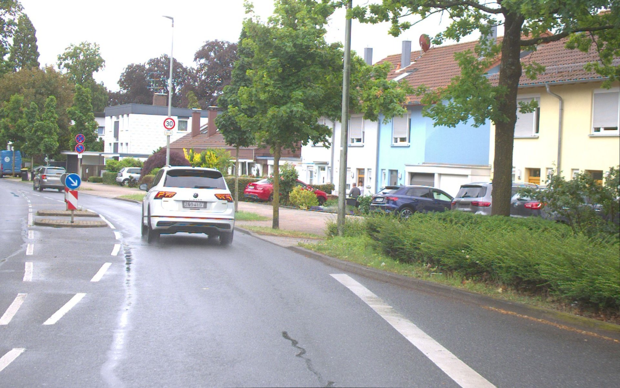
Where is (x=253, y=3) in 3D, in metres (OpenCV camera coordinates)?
(-1.50, -5.10, 30.44)

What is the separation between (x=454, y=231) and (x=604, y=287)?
428 cm

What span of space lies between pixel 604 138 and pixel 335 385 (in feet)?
102

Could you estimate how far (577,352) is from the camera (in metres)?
9.71

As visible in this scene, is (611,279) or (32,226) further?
(32,226)

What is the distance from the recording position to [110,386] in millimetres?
7835

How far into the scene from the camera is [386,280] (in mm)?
15771

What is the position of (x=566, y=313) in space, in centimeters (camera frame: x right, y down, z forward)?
(272, 129, 1165)

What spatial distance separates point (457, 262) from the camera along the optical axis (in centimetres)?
1438

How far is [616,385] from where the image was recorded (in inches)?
322

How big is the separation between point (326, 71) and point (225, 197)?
8.90 metres

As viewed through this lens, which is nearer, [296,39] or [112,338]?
[112,338]

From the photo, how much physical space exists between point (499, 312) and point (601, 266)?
60.7 inches

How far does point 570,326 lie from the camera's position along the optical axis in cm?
1121

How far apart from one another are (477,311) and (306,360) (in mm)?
3809

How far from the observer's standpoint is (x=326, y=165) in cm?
6076

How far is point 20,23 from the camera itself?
25482mm

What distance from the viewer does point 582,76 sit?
37.7 metres

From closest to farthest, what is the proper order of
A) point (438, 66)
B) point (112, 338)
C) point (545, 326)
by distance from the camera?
1. point (112, 338)
2. point (545, 326)
3. point (438, 66)

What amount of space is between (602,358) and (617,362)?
17 cm

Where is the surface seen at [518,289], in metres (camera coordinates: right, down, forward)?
(2.53, 1.19, 13.29)

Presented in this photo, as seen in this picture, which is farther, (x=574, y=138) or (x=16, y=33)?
(x=574, y=138)

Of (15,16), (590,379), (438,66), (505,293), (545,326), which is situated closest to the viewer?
(590,379)
